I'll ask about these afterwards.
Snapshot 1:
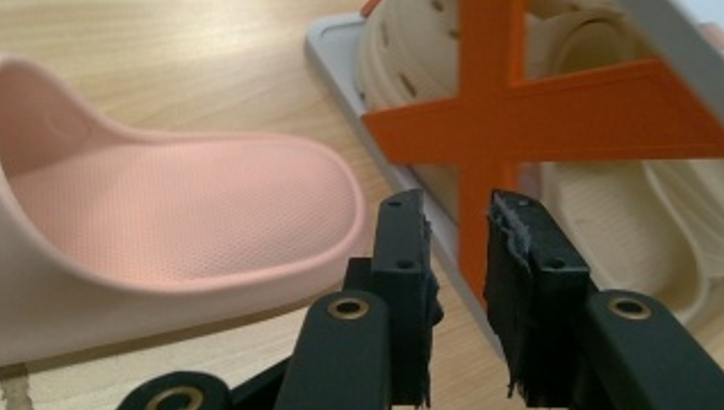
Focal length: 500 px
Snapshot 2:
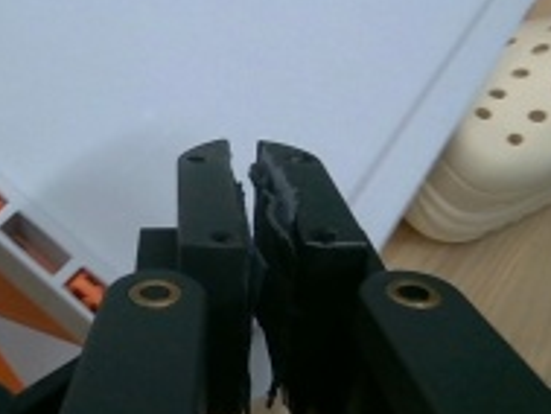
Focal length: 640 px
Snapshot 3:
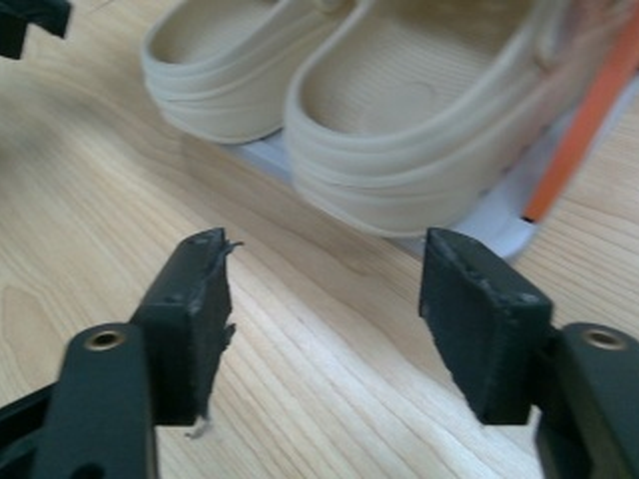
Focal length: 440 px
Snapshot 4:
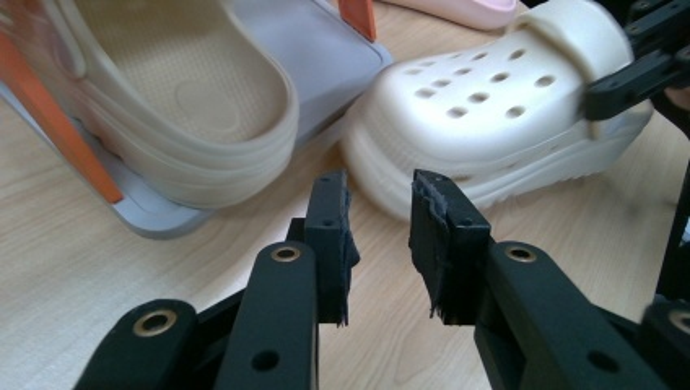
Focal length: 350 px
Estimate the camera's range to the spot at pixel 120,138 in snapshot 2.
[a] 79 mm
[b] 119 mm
[b]

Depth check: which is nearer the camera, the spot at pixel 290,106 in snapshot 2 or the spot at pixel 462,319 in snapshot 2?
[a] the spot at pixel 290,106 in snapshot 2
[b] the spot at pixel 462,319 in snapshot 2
[b]

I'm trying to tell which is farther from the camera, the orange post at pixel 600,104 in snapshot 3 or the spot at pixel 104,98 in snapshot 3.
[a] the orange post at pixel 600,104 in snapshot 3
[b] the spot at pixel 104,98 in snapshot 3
[b]

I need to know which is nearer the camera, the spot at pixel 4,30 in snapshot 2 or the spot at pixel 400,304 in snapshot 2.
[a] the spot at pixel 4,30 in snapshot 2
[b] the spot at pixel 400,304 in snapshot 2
[b]

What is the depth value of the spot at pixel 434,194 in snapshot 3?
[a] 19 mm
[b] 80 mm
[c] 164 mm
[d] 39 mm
[c]

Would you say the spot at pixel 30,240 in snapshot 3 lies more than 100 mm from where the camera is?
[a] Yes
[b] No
[a]

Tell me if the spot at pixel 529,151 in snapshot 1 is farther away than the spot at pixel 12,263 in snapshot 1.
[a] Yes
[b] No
[a]

